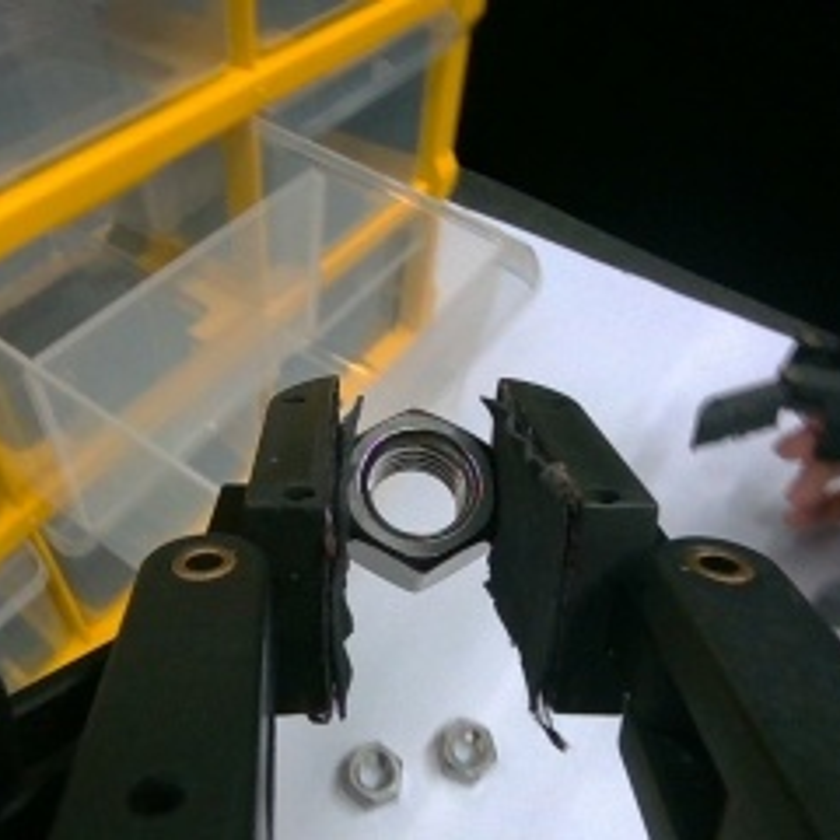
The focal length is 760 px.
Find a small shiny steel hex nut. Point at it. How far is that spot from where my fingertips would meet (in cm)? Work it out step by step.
Where the fingertips would meet: at (411, 471), depth ≈ 11.4 cm
Small shiny steel hex nut: at (376, 764), depth ≈ 30.5 cm
Forward = object depth − fingertip depth = 30.5 − 11.4 = 19.1 cm
Right of the fingertips ≈ 0.2 cm
Down from the fingertips ≈ 13.1 cm
Straight-line distance = √(forward² + right² + down²) = √(19.1² + 0.2² + 13.1²) = 23.2 cm
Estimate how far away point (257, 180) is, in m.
0.260
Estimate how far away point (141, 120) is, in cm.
21.4
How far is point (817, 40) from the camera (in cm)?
104.1
